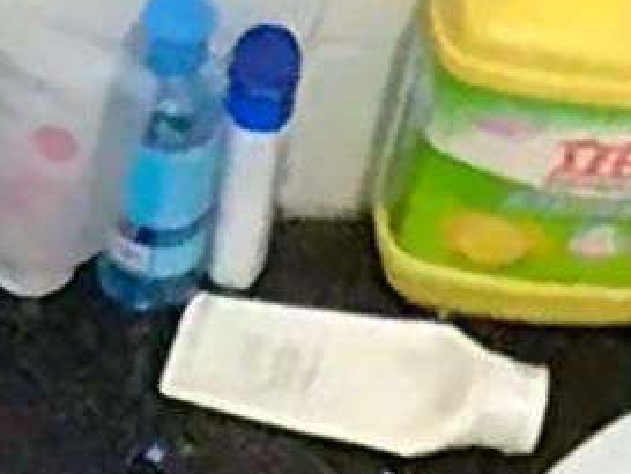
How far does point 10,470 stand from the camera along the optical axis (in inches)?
29.90

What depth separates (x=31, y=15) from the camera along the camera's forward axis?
696 mm

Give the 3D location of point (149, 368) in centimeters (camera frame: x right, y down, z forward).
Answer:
(-7.4, 5.9, 76.0)

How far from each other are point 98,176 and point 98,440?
12.3 cm

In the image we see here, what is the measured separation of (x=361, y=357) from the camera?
2.460 feet

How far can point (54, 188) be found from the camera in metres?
0.725

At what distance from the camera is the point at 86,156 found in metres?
0.711

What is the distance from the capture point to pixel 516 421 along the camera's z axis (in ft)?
2.398

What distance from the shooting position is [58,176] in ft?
2.369

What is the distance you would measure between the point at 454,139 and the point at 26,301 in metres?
0.207

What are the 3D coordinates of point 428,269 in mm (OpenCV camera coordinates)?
(49, 14, 776)

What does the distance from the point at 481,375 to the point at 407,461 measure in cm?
4.7

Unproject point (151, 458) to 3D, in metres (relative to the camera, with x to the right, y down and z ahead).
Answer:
(-0.072, 0.097, 0.752)

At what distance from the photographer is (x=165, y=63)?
2.220ft

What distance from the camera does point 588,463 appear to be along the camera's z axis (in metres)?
0.736
